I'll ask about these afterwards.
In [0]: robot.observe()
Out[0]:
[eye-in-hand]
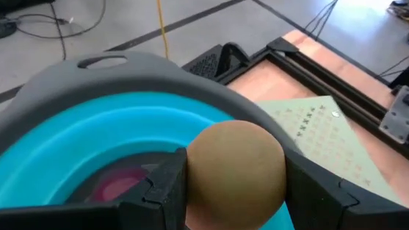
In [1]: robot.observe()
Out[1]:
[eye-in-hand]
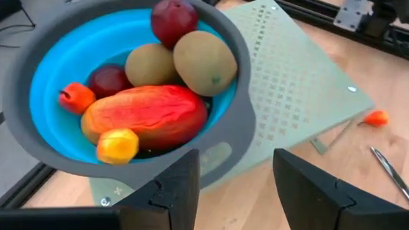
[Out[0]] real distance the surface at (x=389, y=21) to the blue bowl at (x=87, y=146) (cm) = 353.8
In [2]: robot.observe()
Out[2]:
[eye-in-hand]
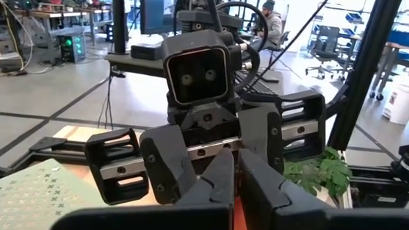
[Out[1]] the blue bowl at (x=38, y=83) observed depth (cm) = 21.7
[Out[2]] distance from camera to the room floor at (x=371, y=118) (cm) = 326.4
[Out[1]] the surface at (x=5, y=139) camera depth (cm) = 140.8
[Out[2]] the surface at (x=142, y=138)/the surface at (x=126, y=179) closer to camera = surface at (x=142, y=138)
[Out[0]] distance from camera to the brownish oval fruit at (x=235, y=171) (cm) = 8.6
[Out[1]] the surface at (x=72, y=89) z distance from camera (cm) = 21.3
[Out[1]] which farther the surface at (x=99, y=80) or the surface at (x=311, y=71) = surface at (x=311, y=71)
